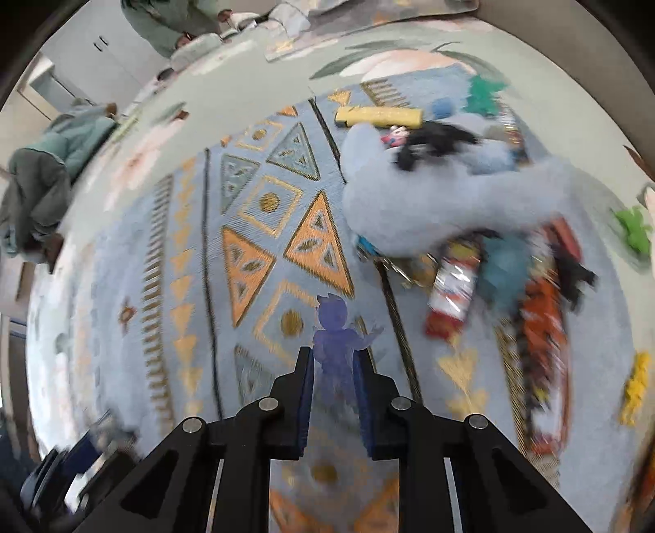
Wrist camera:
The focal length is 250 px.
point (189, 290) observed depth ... 166 millimeters
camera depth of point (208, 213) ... 183 millimeters
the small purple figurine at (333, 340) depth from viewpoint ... 127 millimeters
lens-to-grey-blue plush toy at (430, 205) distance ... 104 millimeters
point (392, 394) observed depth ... 81 millimeters
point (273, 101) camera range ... 213 millimeters
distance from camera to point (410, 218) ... 108 millimeters
